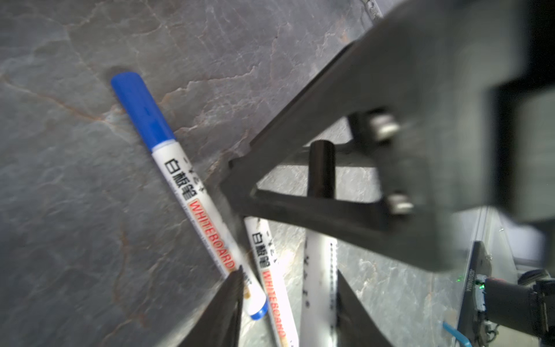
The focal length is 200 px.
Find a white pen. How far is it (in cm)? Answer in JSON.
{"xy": [128, 84], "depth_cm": 9.2}
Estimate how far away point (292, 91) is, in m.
0.164
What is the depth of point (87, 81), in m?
0.092
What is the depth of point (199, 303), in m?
0.106
